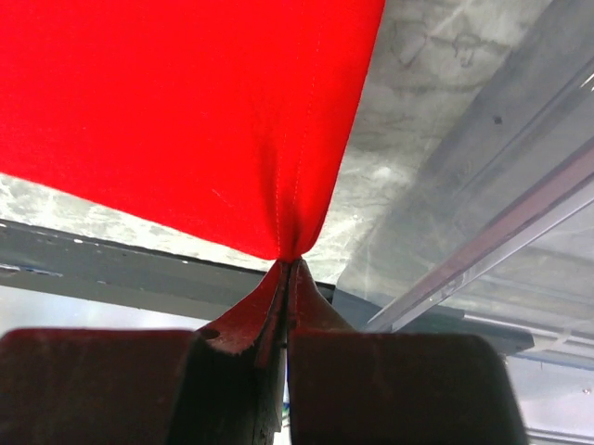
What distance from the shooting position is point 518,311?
0.299 metres

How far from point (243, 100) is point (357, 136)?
5.4 cm

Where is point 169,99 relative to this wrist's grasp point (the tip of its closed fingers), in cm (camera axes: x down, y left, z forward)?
(-6.9, 5.1, 0.1)

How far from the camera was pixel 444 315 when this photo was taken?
31.6 centimetres

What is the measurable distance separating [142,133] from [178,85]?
0.034m

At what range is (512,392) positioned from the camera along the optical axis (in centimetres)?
3.1

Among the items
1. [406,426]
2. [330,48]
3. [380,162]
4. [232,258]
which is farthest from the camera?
[232,258]

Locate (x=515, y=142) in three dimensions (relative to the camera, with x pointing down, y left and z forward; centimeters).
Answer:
(-3.4, -9.2, 15.7)

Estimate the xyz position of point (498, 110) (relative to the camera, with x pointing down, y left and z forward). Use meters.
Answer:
(-0.044, -0.078, 0.146)

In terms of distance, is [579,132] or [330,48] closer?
[330,48]

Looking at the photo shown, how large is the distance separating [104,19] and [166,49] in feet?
0.073

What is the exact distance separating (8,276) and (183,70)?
0.304 meters

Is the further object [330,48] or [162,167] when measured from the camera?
[162,167]

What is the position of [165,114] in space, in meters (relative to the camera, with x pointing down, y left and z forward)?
(-0.046, 0.060, 0.157)

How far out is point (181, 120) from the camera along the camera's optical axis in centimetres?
15.8

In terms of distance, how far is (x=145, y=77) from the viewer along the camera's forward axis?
14.3cm

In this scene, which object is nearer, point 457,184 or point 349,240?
point 457,184

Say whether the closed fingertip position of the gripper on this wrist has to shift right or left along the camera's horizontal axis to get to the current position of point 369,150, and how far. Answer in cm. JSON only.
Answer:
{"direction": "right", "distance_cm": 3.6}

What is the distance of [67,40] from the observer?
0.135 meters

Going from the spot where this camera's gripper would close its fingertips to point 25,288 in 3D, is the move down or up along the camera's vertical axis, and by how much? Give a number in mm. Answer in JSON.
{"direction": "down", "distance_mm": 46}

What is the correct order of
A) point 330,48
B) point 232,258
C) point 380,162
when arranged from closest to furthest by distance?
point 330,48, point 380,162, point 232,258

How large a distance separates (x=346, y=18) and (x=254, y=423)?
0.385 feet

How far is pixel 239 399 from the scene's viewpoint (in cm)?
5.5

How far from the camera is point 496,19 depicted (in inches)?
4.70

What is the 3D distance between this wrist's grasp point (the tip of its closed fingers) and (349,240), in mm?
93

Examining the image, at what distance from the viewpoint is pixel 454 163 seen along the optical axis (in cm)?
17.1

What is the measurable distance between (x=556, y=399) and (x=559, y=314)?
29.6cm
